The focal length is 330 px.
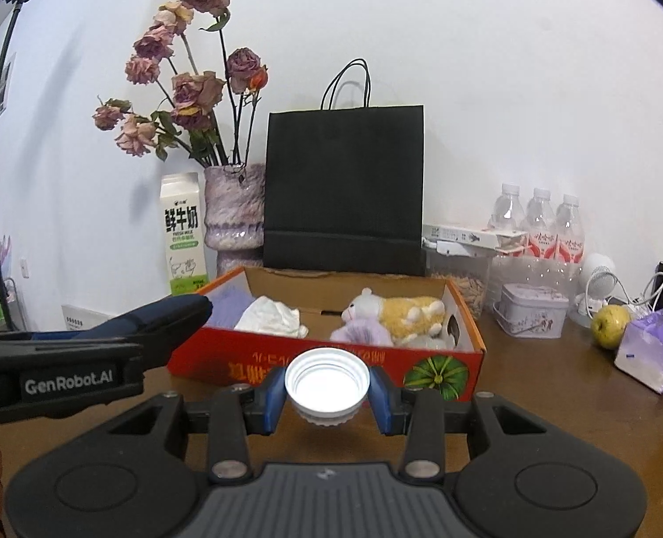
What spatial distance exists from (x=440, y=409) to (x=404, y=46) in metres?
0.622

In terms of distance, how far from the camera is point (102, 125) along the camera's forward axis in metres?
0.483

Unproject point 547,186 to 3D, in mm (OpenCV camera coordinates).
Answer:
(389, -158, 486)

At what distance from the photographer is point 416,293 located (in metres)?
0.475

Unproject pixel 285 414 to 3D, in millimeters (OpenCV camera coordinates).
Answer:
(-42, 133, 276)

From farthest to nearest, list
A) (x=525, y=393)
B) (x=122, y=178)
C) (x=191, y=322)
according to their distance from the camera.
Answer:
(x=122, y=178) → (x=525, y=393) → (x=191, y=322)

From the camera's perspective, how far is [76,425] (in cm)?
22.1

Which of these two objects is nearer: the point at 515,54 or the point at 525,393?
the point at 525,393

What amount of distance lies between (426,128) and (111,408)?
0.615 meters

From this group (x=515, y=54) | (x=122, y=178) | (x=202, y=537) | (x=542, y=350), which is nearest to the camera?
(x=202, y=537)

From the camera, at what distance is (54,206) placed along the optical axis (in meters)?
0.845

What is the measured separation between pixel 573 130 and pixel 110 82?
1.136 m

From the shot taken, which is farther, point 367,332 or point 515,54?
point 515,54

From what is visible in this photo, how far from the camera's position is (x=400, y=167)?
0.445 m

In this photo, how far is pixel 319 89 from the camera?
556 mm

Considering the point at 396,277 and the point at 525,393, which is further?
the point at 396,277

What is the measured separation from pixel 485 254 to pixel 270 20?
0.623m

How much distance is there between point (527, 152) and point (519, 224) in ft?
0.450

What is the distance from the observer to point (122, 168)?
2.367 feet

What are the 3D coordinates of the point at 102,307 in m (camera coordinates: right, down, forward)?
(-0.744, 0.111, 0.869)

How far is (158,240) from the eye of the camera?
0.737 metres

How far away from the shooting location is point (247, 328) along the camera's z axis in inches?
13.98

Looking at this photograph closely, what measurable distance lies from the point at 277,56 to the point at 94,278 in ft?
2.764
